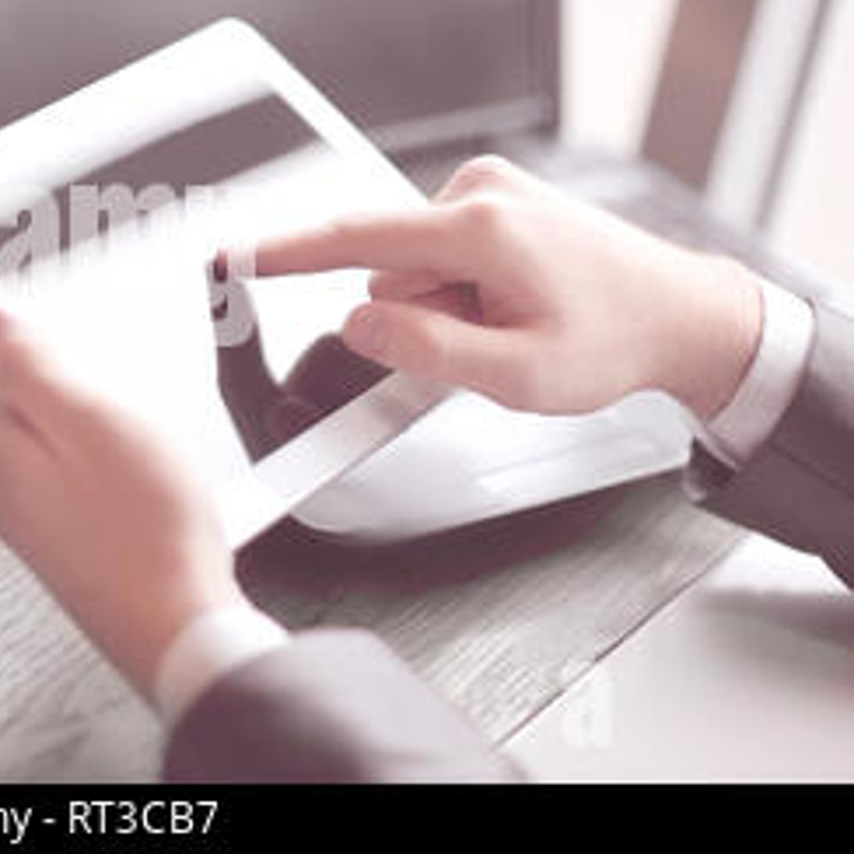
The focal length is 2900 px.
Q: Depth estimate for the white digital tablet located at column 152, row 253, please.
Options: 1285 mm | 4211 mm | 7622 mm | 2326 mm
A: 1285 mm
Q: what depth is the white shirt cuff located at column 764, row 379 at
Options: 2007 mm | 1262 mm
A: 1262 mm
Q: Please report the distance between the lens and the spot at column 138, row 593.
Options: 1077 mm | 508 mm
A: 1077 mm
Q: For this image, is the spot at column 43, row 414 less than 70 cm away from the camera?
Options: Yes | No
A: No
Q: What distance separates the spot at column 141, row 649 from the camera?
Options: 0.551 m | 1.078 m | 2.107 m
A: 1.078 m
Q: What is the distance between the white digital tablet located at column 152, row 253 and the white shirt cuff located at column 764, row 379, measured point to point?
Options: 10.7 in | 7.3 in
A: 10.7 in
